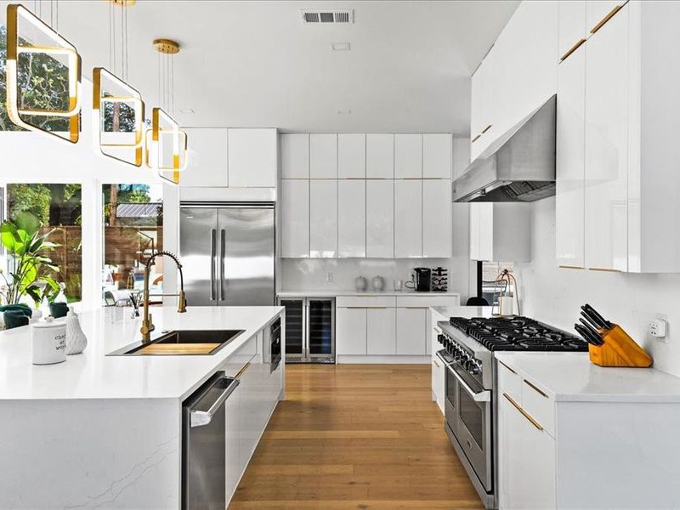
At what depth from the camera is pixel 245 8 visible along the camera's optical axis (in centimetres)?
320

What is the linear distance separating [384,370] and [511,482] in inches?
140

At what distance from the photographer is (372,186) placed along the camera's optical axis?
21.4 ft

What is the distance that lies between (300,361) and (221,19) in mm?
4086

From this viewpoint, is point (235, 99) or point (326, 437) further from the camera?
point (235, 99)

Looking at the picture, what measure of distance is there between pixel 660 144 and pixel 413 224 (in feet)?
15.3

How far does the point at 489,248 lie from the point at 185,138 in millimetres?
2330

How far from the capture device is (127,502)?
1711 millimetres

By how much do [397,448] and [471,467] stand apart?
27.2 inches

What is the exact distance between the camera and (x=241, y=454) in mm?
2767

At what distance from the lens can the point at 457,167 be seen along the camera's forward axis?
684cm

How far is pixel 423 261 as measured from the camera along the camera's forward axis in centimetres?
681

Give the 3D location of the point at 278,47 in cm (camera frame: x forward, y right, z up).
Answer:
(378, -44, 150)

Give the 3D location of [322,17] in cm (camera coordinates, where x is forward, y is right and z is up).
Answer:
(331, -11, 150)

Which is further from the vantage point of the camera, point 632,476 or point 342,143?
point 342,143

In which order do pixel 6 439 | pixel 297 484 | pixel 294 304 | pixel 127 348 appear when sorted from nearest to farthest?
1. pixel 6 439
2. pixel 127 348
3. pixel 297 484
4. pixel 294 304

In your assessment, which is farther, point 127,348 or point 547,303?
point 547,303

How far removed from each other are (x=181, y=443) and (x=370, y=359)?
15.3ft

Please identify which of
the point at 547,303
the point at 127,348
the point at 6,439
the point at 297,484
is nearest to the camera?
the point at 6,439

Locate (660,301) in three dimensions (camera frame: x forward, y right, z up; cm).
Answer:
(221, 136, -20)

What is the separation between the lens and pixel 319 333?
6319 mm

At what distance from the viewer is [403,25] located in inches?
134

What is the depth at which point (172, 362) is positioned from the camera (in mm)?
2228
